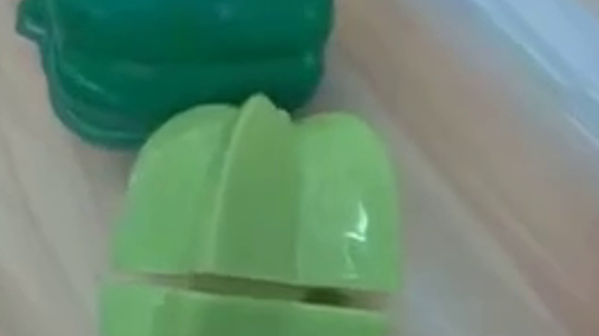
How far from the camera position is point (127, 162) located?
162 millimetres

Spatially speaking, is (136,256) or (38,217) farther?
(38,217)

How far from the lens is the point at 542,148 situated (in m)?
0.152

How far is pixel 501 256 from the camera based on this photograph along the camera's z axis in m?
0.147

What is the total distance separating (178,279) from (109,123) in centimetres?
3.3

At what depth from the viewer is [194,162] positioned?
12.1 cm

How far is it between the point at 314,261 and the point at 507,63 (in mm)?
69

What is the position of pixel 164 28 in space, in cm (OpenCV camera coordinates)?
(-2.2, -2.3, 12.4)

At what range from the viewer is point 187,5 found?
125 millimetres

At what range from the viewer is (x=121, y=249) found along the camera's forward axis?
122 mm

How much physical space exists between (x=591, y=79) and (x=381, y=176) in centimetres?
6.0

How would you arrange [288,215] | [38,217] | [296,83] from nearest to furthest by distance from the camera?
[288,215] → [296,83] → [38,217]

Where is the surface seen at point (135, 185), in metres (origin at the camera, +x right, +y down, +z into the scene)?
(-0.028, 0.003, 0.125)

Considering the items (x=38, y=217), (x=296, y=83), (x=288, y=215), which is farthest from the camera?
(x=38, y=217)

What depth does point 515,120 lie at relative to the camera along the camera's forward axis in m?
0.155

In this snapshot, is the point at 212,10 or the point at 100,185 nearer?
the point at 212,10

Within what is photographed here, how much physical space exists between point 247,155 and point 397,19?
0.063 metres

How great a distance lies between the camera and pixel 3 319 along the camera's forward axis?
6.06 inches

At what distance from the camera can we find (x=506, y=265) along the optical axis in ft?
0.480

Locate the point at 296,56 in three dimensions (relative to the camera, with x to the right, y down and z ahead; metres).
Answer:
(-0.001, -0.020, 0.137)

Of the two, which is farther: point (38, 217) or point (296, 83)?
point (38, 217)

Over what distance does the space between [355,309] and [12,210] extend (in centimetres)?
8.8
